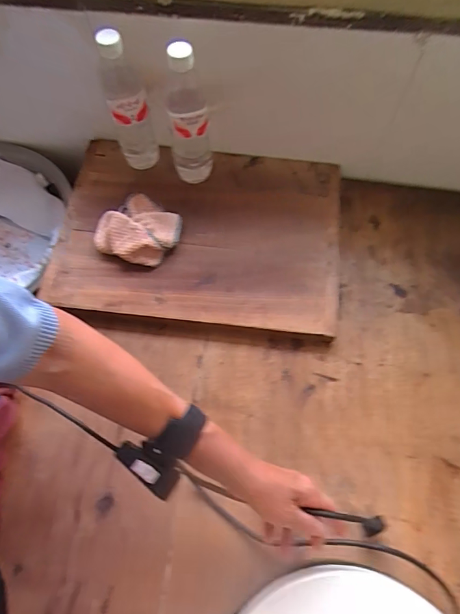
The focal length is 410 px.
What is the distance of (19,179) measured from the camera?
0.812 m

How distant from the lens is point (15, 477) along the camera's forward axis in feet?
1.913

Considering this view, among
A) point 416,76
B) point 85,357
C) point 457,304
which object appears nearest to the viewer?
point 85,357

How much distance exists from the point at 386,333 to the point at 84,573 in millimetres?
550

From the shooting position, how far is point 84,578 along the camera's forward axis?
0.536 m

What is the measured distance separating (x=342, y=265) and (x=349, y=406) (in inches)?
9.16

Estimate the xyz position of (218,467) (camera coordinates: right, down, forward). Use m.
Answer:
(-0.011, 0.155, 0.398)

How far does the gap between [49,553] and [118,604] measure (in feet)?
0.368

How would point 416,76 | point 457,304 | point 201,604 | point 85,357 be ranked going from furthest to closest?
point 457,304 → point 416,76 → point 201,604 → point 85,357

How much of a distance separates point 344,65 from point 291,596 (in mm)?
672

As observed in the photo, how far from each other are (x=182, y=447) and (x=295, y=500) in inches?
5.06

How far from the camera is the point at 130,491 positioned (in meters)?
0.567

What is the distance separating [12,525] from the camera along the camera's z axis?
0.555m

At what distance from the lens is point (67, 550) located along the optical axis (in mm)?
544

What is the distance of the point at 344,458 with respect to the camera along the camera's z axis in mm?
582

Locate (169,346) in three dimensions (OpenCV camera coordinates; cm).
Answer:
(-9.4, 6.1, 63.8)

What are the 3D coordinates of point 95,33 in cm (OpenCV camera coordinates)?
(-17.6, -35.6, 53.6)

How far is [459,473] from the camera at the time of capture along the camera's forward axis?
0.575 metres

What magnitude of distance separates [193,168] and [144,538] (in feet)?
1.849

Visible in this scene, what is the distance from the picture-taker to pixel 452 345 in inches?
25.31

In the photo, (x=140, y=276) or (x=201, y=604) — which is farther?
(x=140, y=276)

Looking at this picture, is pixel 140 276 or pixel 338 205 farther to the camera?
pixel 338 205

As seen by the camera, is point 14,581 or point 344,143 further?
point 344,143
